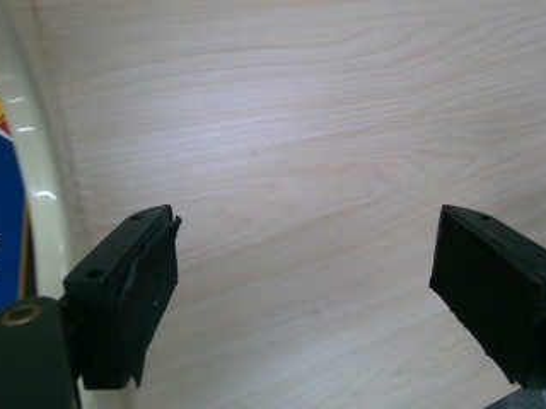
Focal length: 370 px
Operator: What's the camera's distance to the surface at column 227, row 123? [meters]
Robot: 0.281 meters
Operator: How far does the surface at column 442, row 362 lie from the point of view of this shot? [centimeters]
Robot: 34.5 centimeters
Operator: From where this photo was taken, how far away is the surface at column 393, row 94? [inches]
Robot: 13.2 inches
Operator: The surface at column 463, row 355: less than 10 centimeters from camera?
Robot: no
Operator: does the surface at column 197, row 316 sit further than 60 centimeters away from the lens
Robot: no
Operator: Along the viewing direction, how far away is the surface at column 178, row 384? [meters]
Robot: 0.263 meters
